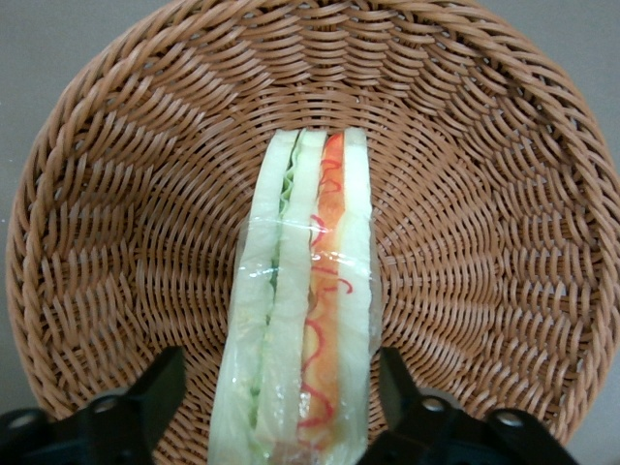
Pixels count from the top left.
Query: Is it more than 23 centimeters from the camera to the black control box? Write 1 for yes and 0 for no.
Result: There isn't a black control box in this view.
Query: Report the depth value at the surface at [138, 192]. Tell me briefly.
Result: 20.5 centimeters from the camera.
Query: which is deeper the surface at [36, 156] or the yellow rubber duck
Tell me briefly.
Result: I can't see the yellow rubber duck here.
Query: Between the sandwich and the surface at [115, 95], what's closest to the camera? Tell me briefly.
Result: The sandwich, I think.
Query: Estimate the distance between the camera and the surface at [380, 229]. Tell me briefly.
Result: 21.4 centimeters.
